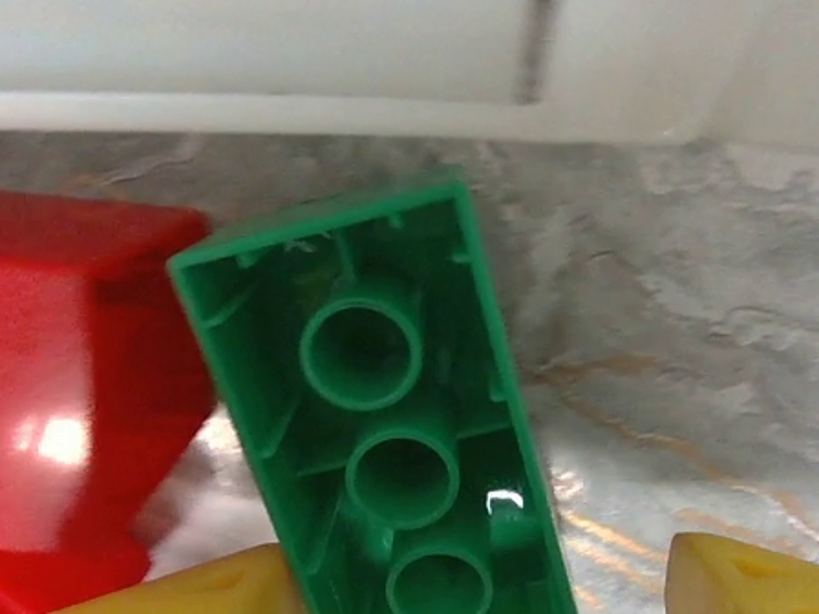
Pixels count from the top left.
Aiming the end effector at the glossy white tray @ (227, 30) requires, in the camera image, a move up.
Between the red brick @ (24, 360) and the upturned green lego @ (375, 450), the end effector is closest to the upturned green lego.
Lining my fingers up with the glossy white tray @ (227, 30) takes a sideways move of 2.0 cm to the left.
